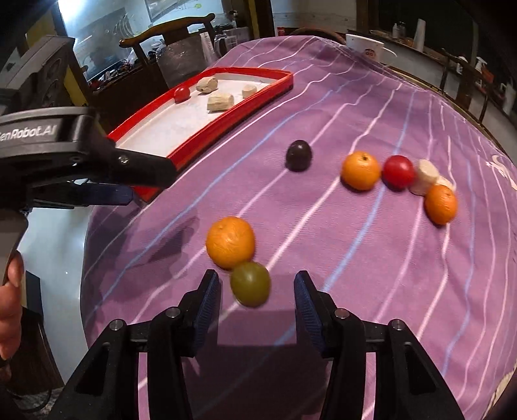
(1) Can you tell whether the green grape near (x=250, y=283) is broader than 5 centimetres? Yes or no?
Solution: No.
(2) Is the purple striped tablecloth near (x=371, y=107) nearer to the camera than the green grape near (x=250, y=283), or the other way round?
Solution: The green grape.
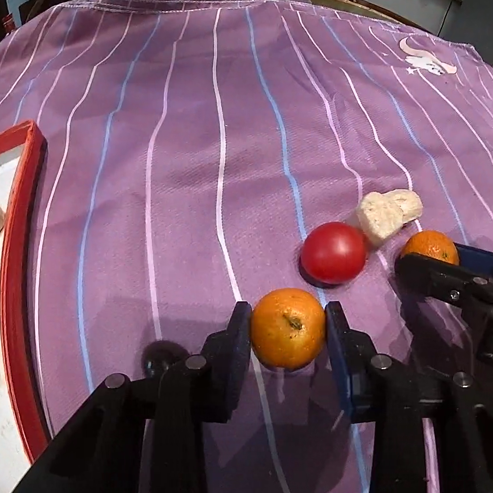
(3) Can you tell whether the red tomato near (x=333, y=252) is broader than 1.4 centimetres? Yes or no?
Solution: Yes.
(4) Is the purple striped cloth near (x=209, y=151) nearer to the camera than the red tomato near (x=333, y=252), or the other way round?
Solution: The red tomato.
